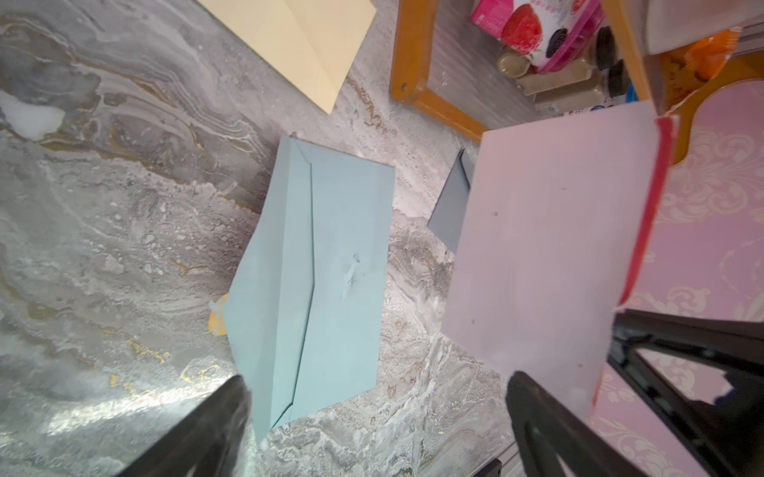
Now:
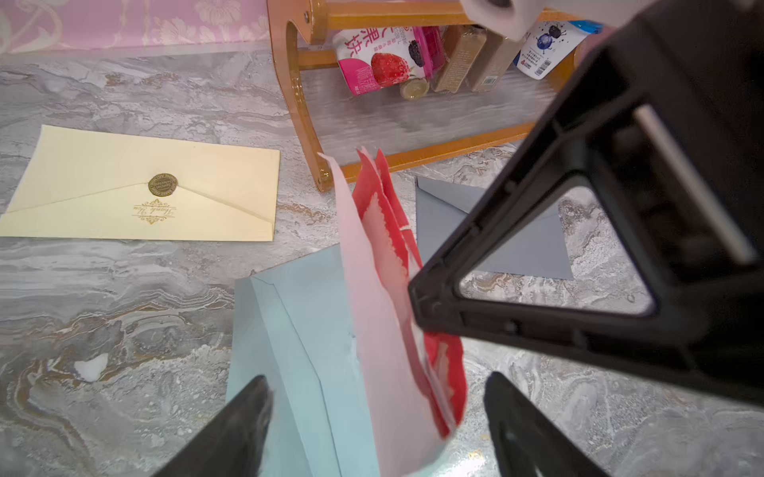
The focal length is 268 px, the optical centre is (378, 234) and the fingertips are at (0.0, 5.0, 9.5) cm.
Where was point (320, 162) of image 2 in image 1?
[421, 71]
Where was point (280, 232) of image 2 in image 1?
[338, 110]
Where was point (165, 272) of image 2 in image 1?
[189, 55]
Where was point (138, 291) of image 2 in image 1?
[140, 52]
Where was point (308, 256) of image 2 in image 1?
[354, 157]
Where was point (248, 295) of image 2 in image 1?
[284, 161]
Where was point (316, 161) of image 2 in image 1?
[419, 67]
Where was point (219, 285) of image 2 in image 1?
[252, 124]
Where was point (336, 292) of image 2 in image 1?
[362, 211]
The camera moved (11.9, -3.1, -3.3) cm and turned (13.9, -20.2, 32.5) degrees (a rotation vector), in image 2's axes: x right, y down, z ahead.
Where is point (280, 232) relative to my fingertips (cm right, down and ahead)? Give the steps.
Match in image 1: (338, 110)
Lens distortion: small
Without the rotation = (338, 110) rotated by (-13.9, 20.2, -32.5) degrees = (390, 193)
Shift in x = 390 − 280 = 110 px
Pixels from centre = 390 − 378 = 12 px
Depth = (focal length × move right − pixels from centre × move ahead) ÷ shift = (268 × 11.9 − 12 × (-3.3)) ÷ 110 = (3189.2 − (-39.6)) ÷ 110 = 3228.8 ÷ 110 = 29.4 cm
Right of the camera = (x − centre x) × depth ÷ focal length = (280 − 378) × 29.4 ÷ 268 = -10.8 cm
Down from the camera = (y − centre y) × depth ÷ focal length = (232 − 234) × 29.4 ÷ 268 = -0.2 cm
From the fingertips = (right, down, depth) − fingertips = (-10.8, -0.2, 29.4) − (0.0, 5.0, 9.5) = (-10.8, -5.2, 19.9) cm
Would closing now pinch that exact spot? no
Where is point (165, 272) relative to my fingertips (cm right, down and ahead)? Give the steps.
Match in image 1: (189, 55)
Lens distortion: small
Without the rotation = (189, 55) rotated by (-13.9, 20.2, -32.5) degrees = (278, 229)
Shift in x = 278 − 165 = 113 px
Pixels from centre = 278 − 378 = -100 px
Depth = (focal length × move right − pixels from centre × move ahead) ÷ shift = (268 × 11.9 − (-100) × (-3.3)) ÷ 113 = (3189.2 − 330) ÷ 113 = 2859.2 ÷ 113 = 25.3 cm
Right of the camera ≈ -20.2 cm
Down from the camera ≈ 3.4 cm
From the fingertips = (right, down, depth) − fingertips = (-20.2, 3.4, 25.3) − (0.0, 5.0, 9.5) = (-20.2, -1.6, 15.8) cm
Would closing now pinch that exact spot? no
